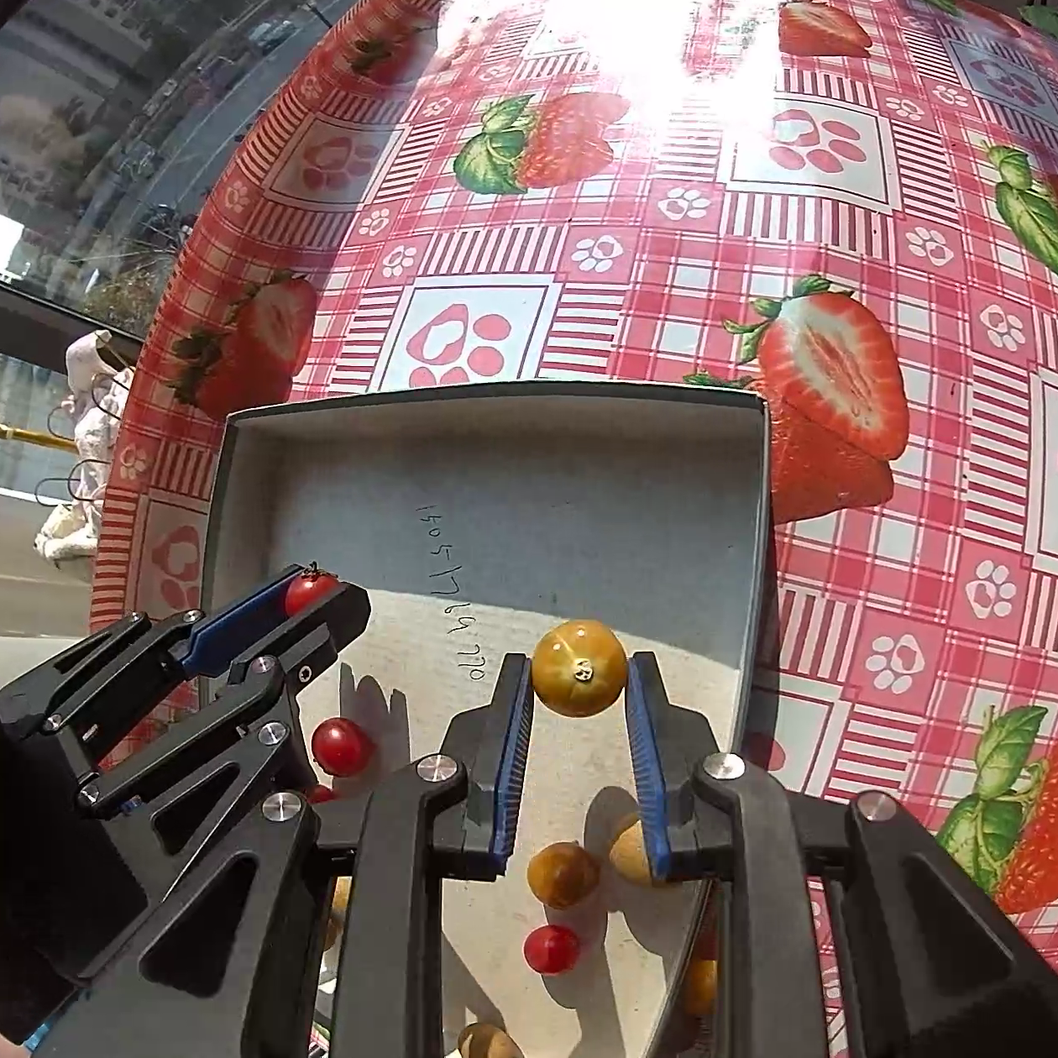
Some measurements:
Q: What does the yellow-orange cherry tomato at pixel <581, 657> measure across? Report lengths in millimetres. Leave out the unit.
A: 22
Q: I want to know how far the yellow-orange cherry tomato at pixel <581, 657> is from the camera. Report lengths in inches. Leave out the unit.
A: 4.5
